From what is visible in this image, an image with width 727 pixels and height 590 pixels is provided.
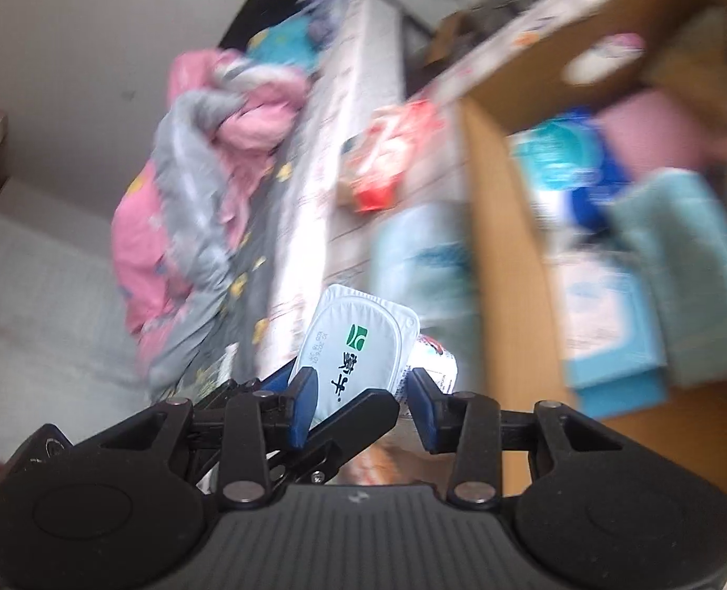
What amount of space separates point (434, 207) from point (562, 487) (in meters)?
0.334

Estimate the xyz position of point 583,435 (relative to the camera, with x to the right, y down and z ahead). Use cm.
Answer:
(4.8, 3.1, 7.3)

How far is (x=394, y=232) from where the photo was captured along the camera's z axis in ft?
1.213

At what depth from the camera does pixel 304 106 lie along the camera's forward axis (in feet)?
3.654

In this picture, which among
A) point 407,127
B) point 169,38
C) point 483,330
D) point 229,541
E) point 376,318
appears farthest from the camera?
point 169,38

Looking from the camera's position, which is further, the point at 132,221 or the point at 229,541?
the point at 132,221

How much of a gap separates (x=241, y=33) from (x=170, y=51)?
54.2 centimetres

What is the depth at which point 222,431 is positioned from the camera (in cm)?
8.1

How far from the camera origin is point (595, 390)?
0.251 metres

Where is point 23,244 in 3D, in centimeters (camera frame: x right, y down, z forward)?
(-266.3, -37.8, 219.8)

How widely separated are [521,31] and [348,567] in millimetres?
655

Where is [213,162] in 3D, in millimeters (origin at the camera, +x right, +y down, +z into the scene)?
(-434, -385, 1036)

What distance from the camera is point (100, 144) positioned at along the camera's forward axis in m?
2.406

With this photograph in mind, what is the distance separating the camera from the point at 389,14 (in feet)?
4.671

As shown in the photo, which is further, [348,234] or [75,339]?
[75,339]

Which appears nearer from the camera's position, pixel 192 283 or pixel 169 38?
pixel 192 283

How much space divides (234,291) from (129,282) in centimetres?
62.6

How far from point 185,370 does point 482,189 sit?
1.230 meters

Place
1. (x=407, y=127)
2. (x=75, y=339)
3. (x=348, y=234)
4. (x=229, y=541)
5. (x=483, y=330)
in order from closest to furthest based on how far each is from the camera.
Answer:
(x=229, y=541)
(x=483, y=330)
(x=407, y=127)
(x=348, y=234)
(x=75, y=339)

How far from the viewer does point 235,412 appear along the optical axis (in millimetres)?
85

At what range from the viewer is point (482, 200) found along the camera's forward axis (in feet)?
0.907

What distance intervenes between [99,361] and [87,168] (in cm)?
164.9

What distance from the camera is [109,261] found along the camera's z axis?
2.693m
